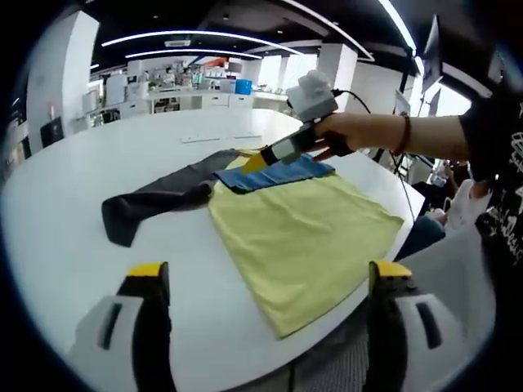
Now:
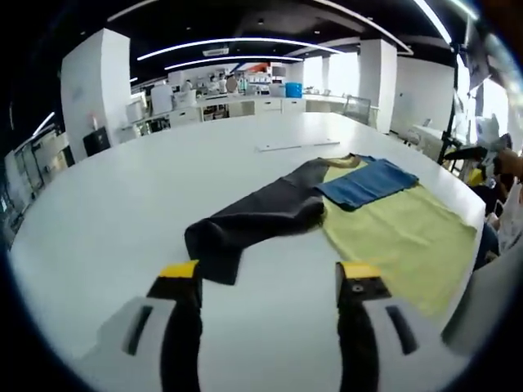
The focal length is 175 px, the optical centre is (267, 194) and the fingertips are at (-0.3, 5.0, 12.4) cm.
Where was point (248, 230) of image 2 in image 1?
[147, 205]
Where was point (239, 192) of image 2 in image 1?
[152, 176]
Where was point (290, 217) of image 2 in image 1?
[180, 195]
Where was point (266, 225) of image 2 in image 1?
[162, 202]
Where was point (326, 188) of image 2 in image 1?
[225, 174]
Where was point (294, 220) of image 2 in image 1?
[183, 198]
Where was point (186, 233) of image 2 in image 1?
[103, 206]
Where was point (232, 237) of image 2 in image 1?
[134, 210]
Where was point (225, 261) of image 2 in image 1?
[125, 228]
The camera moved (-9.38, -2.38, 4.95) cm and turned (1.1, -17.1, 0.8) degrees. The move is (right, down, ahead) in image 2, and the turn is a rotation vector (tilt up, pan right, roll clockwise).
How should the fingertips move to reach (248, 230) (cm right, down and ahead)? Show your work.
Match in image 1: (147, 205)
Lens distortion: too large to triangulate
Depth ≈ 23.7 cm
Right of the camera ≈ -2.7 cm
Down from the camera ≈ 5.0 cm
Offset = (right, down, depth) - fingertips = (-2.7, 5.0, 23.7) - (-0.3, 5.0, 12.4) = (-2.4, 0.0, 11.3) cm
Is that point where the fingertips would close? no
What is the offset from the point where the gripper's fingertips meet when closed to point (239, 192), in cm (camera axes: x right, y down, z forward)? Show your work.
Match in image 1: (152, 176)
Lens distortion: too large to triangulate
Depth ≈ 33.1 cm
Right of the camera = (x - centre x) × depth / focal length = (239 - 267) × 33.1 / 175 = -5.3 cm
Down from the camera = (y - centre y) × depth / focal length = (192 - 194) × 33.1 / 175 = -0.4 cm
Offset = (right, down, depth) - fingertips = (-5.3, -0.4, 33.1) - (-0.3, 5.0, 12.4) = (-5.0, -5.4, 20.7) cm
Is that point where the fingertips would close? no
